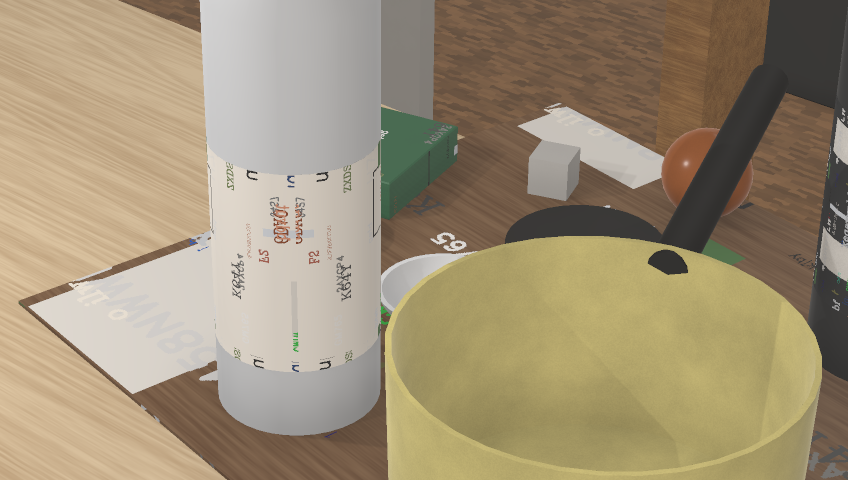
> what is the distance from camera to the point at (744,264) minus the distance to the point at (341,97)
Roughly 24.7 centimeters
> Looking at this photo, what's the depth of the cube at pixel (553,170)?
Roughly 127.2 centimeters
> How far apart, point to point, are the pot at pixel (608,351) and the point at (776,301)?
Roughly 10.9 centimeters
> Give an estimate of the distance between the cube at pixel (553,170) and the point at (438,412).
Roughly 29.7 centimeters
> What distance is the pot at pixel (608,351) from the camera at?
Roughly 103.8 centimeters
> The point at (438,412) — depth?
Roughly 101.6 centimeters
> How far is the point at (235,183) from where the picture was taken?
Roughly 99.1 centimeters
